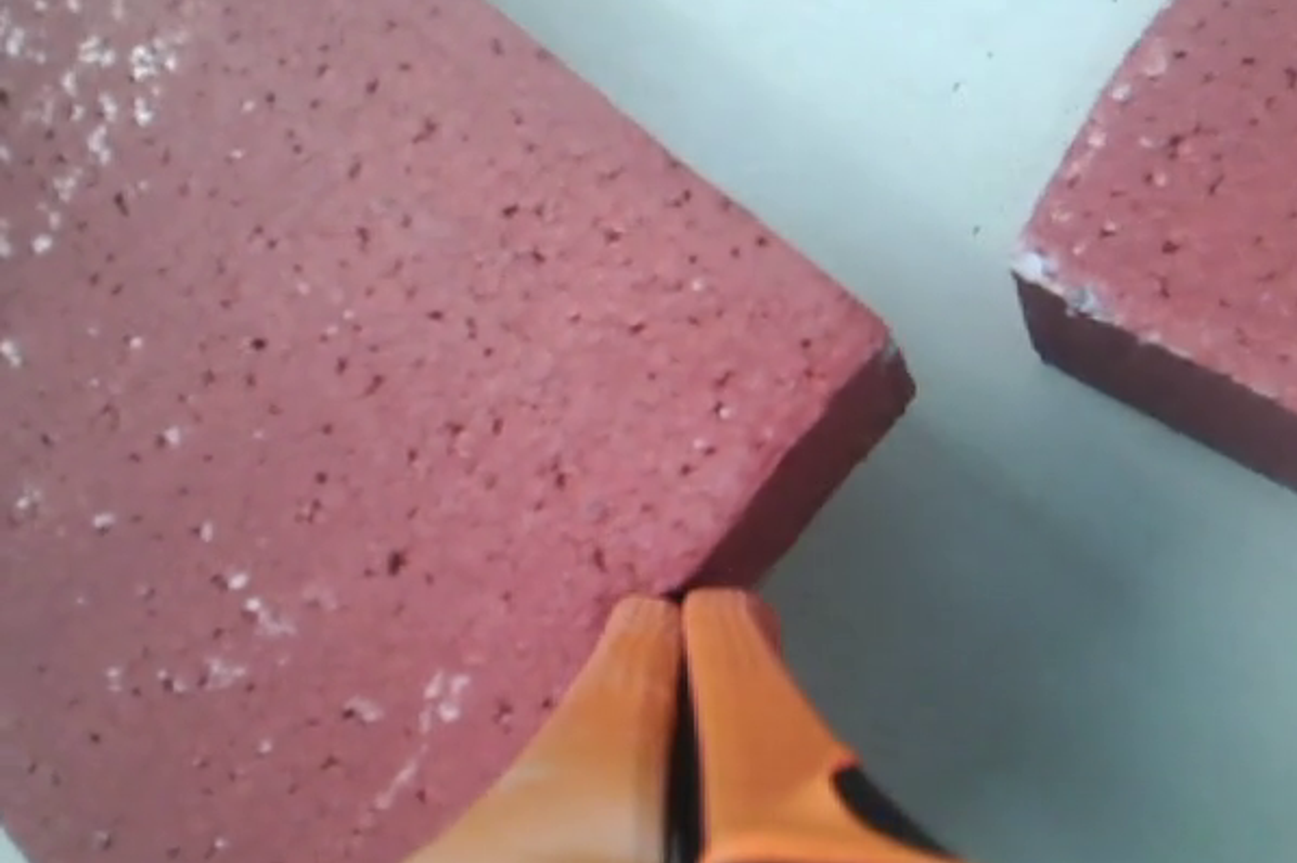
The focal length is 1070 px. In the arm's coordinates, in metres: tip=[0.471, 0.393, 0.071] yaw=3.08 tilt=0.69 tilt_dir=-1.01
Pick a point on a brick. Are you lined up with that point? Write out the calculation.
Brick: at (397, 369)
Where the gripper would land if lowered vertically: (859, 646)
Gap right in the image: about -0.038 m
Gap up in the image: about 0.036 m
Image right, in the arm's axes = (cos(yaw), sin(yaw)) = (cos(3.08), sin(3.08)) = (-0.998, 0.062)
Image up, in the arm's axes = (-sin(yaw), cos(yaw)) = (-0.062, -0.998)
Move = gap right * image right + gap up * image up = -0.038 * (-0.998, 0.062) + 0.036 * (-0.062, -0.998) = (0.036, -0.038) m
Target = tip + move = (0.471, 0.393) + (0.036, -0.038) = (0.507, 0.355) m
Distance to move = sqrt(0.036^2 + (-0.038)^2) = 0.052 m
Lined up (within 0.02 m)? 0.052 >= 0.02, so no
